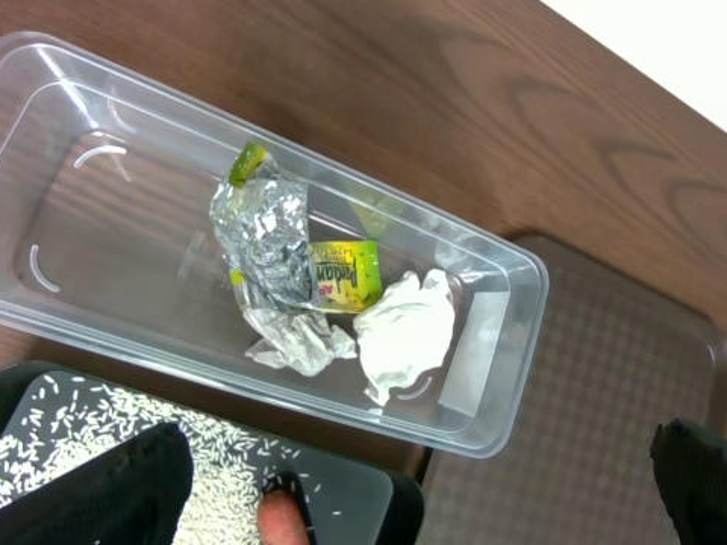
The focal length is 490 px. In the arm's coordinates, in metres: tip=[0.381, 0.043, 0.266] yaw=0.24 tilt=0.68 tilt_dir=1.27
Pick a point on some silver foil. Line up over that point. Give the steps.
Silver foil: at (258, 211)
Spot straight below the gripper: (268, 363)
Error right in the picture ≈ -0.016 m
Error up in the picture ≈ 0.088 m
Picture right, in the arm's axes = (cos(yaw), sin(yaw)) = (cos(0.24), sin(0.24)) = (0.971, 0.238)
Picture up, in the arm's axes = (-sin(yaw), cos(yaw)) = (-0.238, 0.971)
Move = error right × picture right + error up × picture up = -0.016 × (0.971, 0.238) + 0.088 × (-0.238, 0.971) = (-0.036, 0.082) m
Target = tip + move = (0.381, 0.043) + (-0.036, 0.082) = (0.345, 0.125) m
Distance to move = √((-0.036)² + 0.082²) = 0.090 m
Lined up before the move (within 0.02 m)? 0.090 ≥ 0.02, so no
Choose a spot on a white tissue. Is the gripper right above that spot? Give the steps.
White tissue: at (403, 327)
Spot straight below the gripper: (268, 363)
Error right in the picture ≈ 0.091 m
Error up in the picture ≈ 0.025 m
Picture right, in the arm's axes = (cos(yaw), sin(yaw)) = (cos(0.24), sin(0.24)) = (0.971, 0.238)
Picture up, in the arm's axes = (-sin(yaw), cos(yaw)) = (-0.238, 0.971)
Move = error right × picture right + error up × picture up = 0.091 × (0.971, 0.238) + 0.025 × (-0.238, 0.971) = (0.082, 0.046) m
Target = tip + move = (0.381, 0.043) + (0.082, 0.046) = (0.463, 0.089) m
Distance to move = √(0.082² + 0.046²) = 0.094 m
Lined up (within 0.02 m)? 0.094 ≥ 0.02, so no
